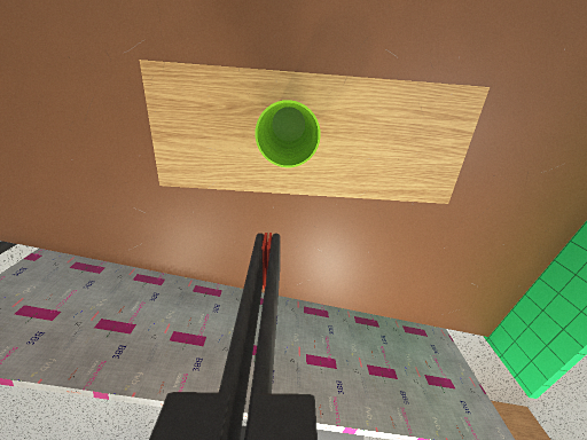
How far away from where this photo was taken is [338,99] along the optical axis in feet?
1.505

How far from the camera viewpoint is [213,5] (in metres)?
0.401

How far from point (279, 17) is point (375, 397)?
772 mm

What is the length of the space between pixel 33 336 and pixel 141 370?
0.753 ft

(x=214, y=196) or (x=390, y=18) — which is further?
(x=214, y=196)

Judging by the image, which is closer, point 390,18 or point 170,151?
point 390,18

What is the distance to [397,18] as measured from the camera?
410mm

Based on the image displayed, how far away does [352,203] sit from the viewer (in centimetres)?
54.7

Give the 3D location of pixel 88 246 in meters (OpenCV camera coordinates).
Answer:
(-0.444, 0.058, 0.591)

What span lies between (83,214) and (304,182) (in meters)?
0.456

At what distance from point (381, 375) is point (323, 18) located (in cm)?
76.2

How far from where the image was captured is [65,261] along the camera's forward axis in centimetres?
73.6

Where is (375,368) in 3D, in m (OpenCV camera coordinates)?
(0.209, 0.378, 0.694)

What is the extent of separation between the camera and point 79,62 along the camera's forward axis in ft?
1.423

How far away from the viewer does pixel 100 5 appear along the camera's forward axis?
401 millimetres

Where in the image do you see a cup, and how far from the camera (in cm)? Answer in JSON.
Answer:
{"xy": [288, 133], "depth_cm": 48.0}

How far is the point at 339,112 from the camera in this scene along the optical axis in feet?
1.538

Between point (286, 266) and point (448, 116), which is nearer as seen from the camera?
point (448, 116)
